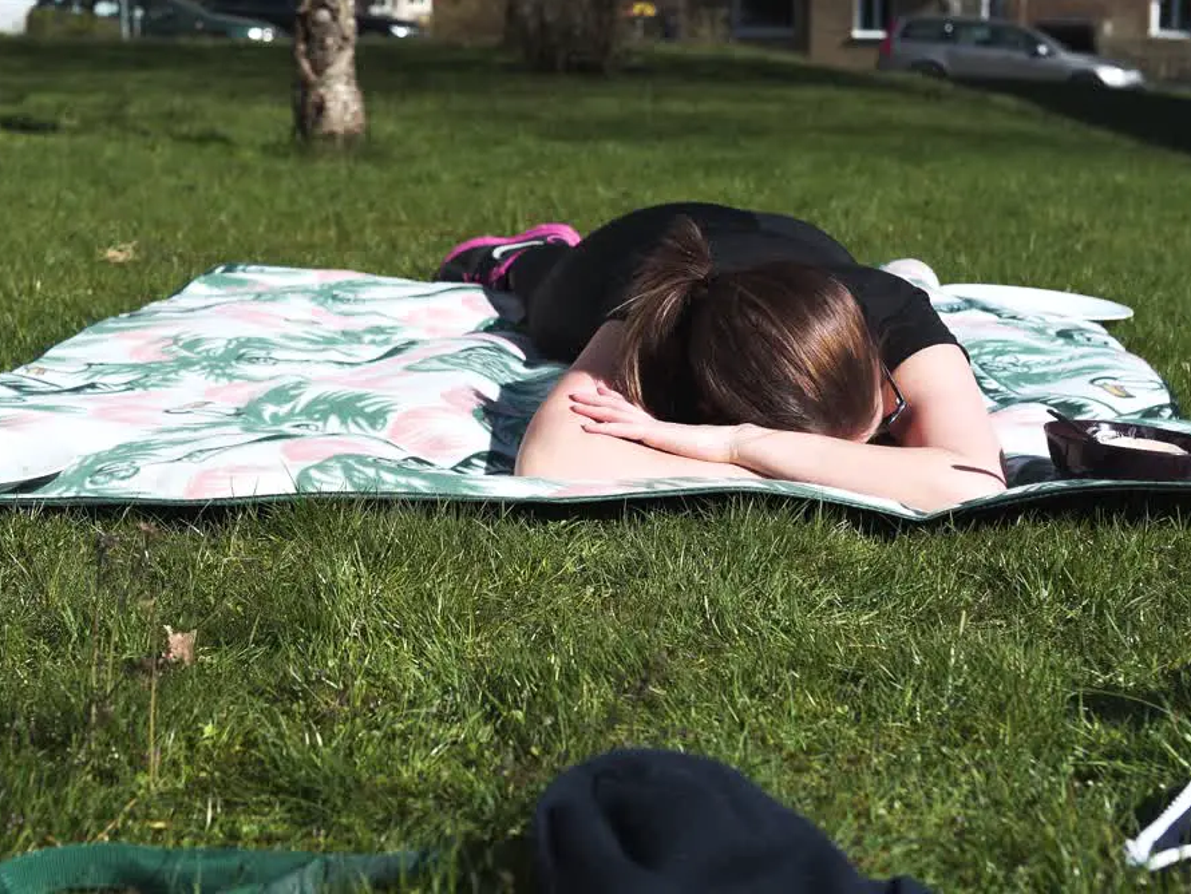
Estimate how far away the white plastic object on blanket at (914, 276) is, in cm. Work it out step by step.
Opposite edges: (885, 263), (938, 289)
Physical size ≈ 21.4 cm
Apparent size = sqrt((938 - 885)^2 + (289 - 263)^2) = 59 px
Focal length ≈ 1770 px
Distance from the camera = focal length * physical size / apparent size = 1770 * 21.4 / 59 = 642.0 cm
